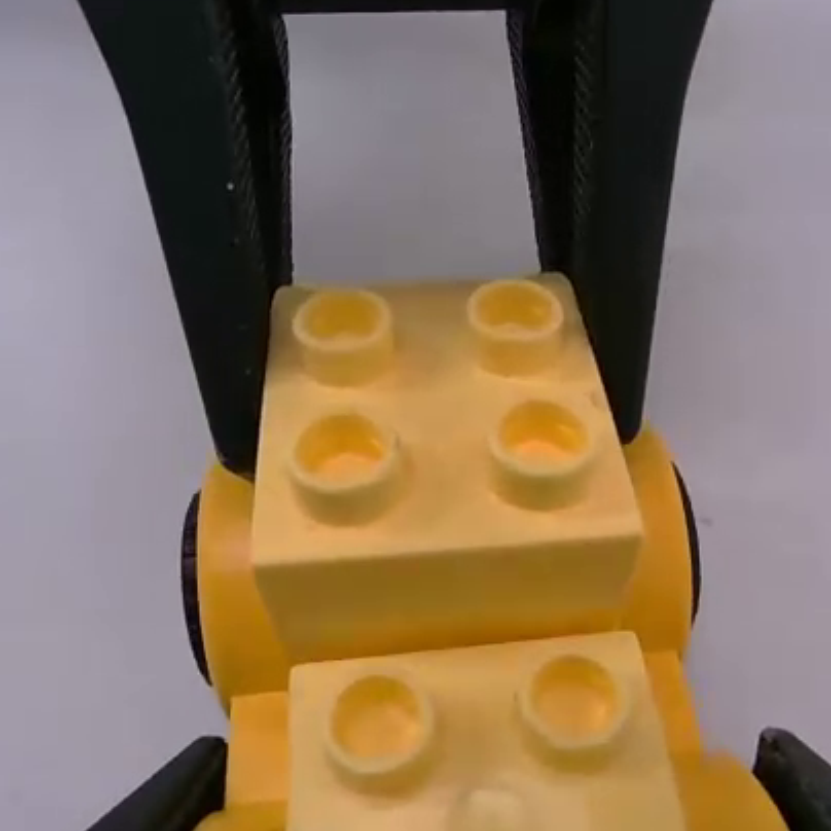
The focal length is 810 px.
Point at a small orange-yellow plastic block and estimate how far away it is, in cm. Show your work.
Position in the image: (488, 815)
Opposite edges: (291, 801), (677, 801)
Size in the image = 677 − 291 = 386 px
True size ≈ 3.0 cm
Depth = focal length × true size / size in the image = 810 × 3.0 / 386 = 6.3 cm
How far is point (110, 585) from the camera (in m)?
0.12
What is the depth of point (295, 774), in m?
0.06
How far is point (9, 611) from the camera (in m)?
0.12
